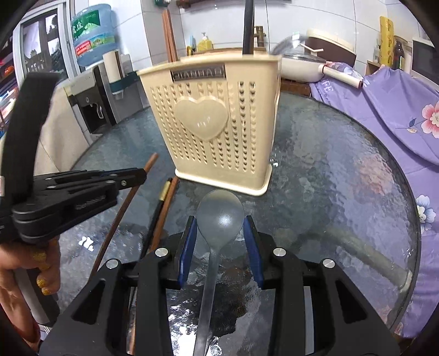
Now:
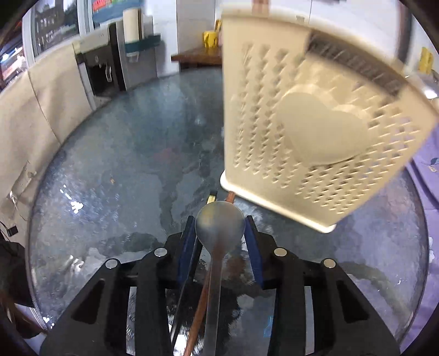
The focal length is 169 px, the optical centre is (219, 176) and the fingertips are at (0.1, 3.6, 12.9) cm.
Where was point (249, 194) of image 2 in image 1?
[194, 176]
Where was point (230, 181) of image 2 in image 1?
[180, 170]
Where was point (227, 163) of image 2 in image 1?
[172, 157]
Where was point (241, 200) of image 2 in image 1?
[194, 184]
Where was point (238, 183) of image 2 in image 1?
[185, 171]
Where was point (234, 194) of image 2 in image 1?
[188, 180]
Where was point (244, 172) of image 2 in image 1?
[182, 160]
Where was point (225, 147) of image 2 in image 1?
[167, 147]
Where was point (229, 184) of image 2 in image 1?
[181, 173]
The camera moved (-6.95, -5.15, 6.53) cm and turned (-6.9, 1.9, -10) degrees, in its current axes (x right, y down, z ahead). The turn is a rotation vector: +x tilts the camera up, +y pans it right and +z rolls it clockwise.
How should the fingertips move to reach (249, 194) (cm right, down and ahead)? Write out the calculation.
Match in image 1: (194, 176)
Lens distortion: small
Corrected for the turn = (194, 176) rotated by (6.9, -1.9, 10) degrees = (190, 151)
Disparity in x = 190 - 249 = -59 px
Pixels from centre = 190 - 219 = -29 px
Depth = (focal length * move right - pixels from centre * move ahead) / disparity = (169 * (-6.95) - (-29) * 6.53) / (-59) = (-1174.55 - (-189.37)) / (-59) = -985.18 / (-59) = 16.7 cm
Right of the camera = (x - centre x) * depth / focal length = (249 - 219) * 16.7 / 169 = 3.0 cm
Down from the camera = (y - centre y) * depth / focal length = (194 - 176) * 16.7 / 169 = 1.8 cm
From the fingertips = (right, down, depth) - fingertips = (3.0, 1.8, 16.7) - (0.1, 3.6, 12.9) = (2.9, -1.8, 3.8) cm
If I closed now, would that point be between the fingertips? no
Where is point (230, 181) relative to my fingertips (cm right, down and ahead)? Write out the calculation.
Match in image 1: (180, 170)
Lens distortion: small
Corrected for the turn = (180, 170) rotated by (6.9, -1.9, 10) degrees = (177, 142)
Disparity in x = 177 - 230 = -53 px
Pixels from centre = 177 - 219 = -42 px
Depth = (focal length * move right - pixels from centre * move ahead) / disparity = (169 * (-6.95) - (-42) * 6.53) / (-53) = (-1174.55 - (-274.26)) / (-53) = -900.29 / (-53) = 17.0 cm
Right of the camera = (x - centre x) * depth / focal length = (230 - 219) * 17.0 / 169 = 1.1 cm
Down from the camera = (y - centre y) * depth / focal length = (181 - 176) * 17.0 / 169 = 0.5 cm
From the fingertips = (right, down, depth) - fingertips = (1.1, 0.5, 17.0) - (0.1, 3.6, 12.9) = (1.0, -3.1, 4.1) cm
If I closed now, would that point be between the fingertips? no
